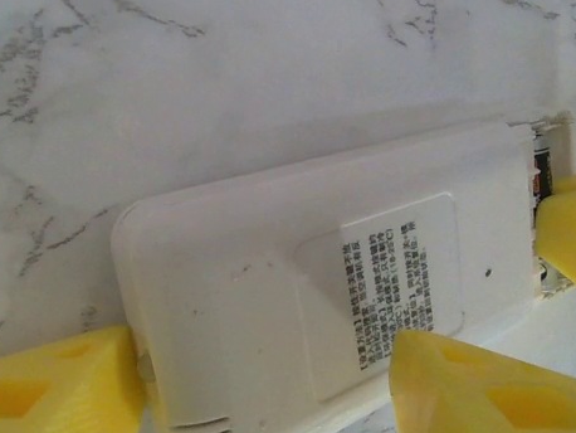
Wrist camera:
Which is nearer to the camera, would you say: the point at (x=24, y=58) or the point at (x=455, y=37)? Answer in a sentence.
The nearer to the camera, of the point at (x=24, y=58) and the point at (x=455, y=37), is the point at (x=24, y=58).
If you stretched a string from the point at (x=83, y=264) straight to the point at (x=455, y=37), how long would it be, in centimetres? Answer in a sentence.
The vector from the point at (x=83, y=264) to the point at (x=455, y=37) has a length of 10.4 cm.
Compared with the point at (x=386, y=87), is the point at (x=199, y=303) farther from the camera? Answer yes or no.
no
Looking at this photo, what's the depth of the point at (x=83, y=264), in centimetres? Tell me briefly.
The depth of the point at (x=83, y=264) is 8.6 cm.
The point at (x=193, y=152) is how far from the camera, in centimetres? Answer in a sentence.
The distance between the camera and the point at (x=193, y=152) comes out to 9.4 cm.
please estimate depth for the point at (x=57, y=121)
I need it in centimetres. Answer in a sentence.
The image puts the point at (x=57, y=121) at a depth of 8.1 cm.
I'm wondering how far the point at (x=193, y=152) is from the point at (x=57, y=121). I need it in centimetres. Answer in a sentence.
distance from the point at (x=57, y=121) to the point at (x=193, y=152) is roughly 2.5 cm
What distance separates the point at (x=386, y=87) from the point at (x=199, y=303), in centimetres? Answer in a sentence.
Measured in 3D, the distance from the point at (x=386, y=87) to the point at (x=199, y=303) is 6.9 cm.
